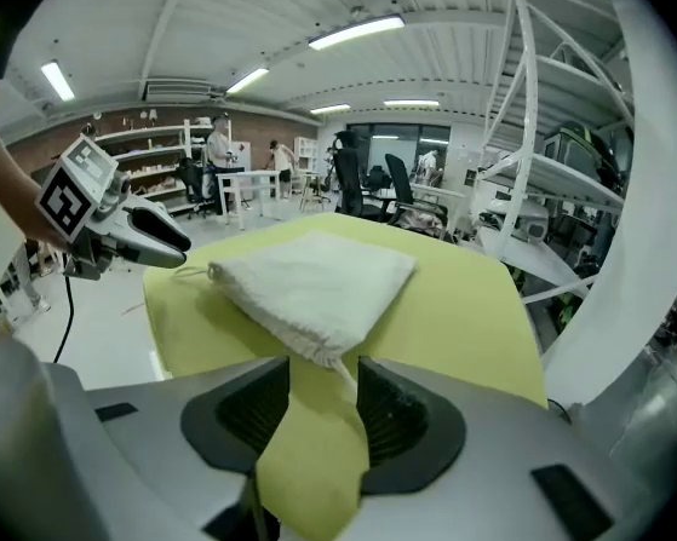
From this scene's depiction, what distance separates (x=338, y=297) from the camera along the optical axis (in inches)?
9.20

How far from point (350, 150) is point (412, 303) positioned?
1.444 meters

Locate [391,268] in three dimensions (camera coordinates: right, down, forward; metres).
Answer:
(0.095, -0.004, 0.321)

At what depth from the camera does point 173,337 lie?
0.528ft

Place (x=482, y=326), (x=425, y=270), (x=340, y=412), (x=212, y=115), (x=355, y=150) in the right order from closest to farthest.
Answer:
1. (x=340, y=412)
2. (x=482, y=326)
3. (x=425, y=270)
4. (x=355, y=150)
5. (x=212, y=115)

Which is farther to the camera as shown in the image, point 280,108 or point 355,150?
point 280,108

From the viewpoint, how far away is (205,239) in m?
1.997

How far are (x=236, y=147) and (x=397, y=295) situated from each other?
4.984 meters

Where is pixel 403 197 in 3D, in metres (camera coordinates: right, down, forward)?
(0.499, -0.546, 1.297)

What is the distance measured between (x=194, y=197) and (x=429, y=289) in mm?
3740

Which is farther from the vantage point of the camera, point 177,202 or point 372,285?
point 177,202

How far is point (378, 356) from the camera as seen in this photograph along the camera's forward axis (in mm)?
180

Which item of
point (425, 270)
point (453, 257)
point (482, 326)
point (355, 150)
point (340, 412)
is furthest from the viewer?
point (355, 150)

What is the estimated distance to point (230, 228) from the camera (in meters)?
2.395

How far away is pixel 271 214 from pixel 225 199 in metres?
0.865

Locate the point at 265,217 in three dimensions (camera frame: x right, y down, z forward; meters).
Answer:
(-1.270, -0.941, 2.989)

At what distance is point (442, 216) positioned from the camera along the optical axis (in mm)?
1044

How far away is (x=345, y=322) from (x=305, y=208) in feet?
12.686

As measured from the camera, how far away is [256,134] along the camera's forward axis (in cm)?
386.5

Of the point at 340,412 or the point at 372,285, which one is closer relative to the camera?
the point at 340,412

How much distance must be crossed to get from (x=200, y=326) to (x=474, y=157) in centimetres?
578.4

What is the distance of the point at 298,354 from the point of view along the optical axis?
173 millimetres

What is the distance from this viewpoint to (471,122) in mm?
3362
